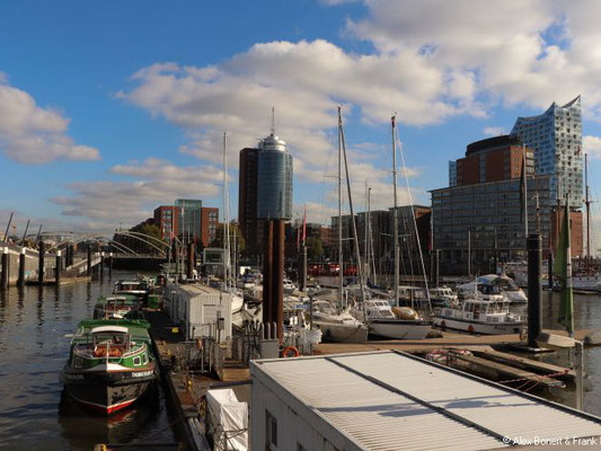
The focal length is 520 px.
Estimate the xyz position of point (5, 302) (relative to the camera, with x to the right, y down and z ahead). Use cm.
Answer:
(-3792, 994, 6671)

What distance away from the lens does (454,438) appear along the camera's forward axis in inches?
318

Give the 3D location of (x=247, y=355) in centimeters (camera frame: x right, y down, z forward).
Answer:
(-252, 620, 2479)

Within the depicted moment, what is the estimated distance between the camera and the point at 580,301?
80.1 m

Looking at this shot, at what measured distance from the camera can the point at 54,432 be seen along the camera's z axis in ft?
67.3

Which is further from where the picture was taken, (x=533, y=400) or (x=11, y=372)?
(x=11, y=372)

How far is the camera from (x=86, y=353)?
73.5 ft

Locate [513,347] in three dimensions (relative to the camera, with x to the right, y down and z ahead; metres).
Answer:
(13.44, 7.73, 33.04)

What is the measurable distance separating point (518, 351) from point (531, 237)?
7580mm

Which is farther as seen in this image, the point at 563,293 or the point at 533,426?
the point at 563,293

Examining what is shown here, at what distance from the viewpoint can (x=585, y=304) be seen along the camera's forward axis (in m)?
75.2

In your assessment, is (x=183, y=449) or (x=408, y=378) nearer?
(x=408, y=378)

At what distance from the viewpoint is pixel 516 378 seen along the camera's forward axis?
25359 mm

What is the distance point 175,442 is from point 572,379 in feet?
67.1

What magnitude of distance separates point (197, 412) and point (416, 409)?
36.8ft

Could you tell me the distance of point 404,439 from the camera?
8.01 m

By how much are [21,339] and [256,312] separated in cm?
1847

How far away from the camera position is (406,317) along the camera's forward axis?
44223 millimetres

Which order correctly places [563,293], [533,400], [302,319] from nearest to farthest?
[533,400] → [563,293] → [302,319]

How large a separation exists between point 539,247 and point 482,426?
79.4ft

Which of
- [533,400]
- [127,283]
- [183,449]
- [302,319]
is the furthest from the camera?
[127,283]

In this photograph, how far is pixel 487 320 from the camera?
43523mm

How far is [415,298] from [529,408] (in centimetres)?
5770
